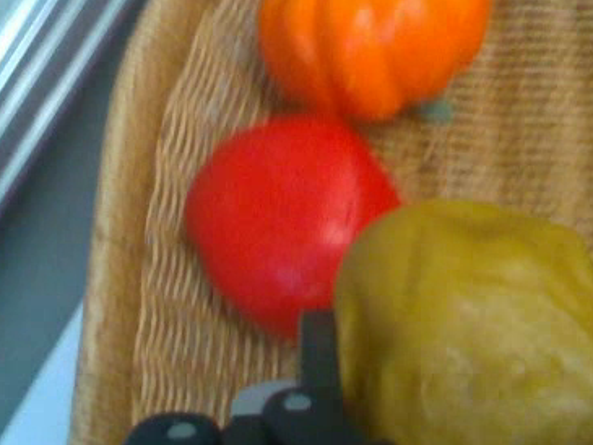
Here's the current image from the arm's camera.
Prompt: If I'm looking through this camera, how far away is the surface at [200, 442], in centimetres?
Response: The depth is 13.0 centimetres.

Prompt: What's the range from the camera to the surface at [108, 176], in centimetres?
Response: The depth is 31.7 centimetres.

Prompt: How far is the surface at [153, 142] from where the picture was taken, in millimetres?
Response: Looks like 337 millimetres.

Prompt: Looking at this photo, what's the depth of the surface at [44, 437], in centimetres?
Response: 38.8 centimetres or so.

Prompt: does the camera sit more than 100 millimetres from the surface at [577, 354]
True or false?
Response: true

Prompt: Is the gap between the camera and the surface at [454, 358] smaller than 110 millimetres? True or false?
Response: false

